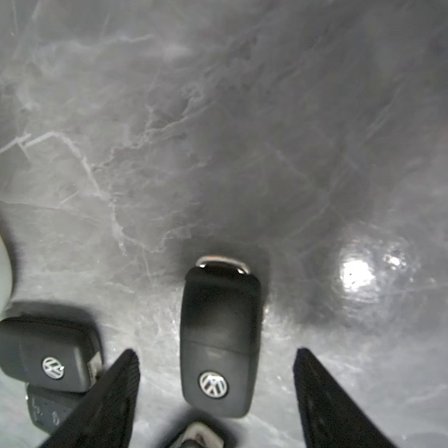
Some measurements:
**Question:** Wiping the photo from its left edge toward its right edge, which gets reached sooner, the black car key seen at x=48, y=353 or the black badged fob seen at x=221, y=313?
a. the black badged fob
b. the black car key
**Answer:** b. the black car key

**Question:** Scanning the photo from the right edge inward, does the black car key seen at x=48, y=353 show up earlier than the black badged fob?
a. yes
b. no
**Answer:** b. no

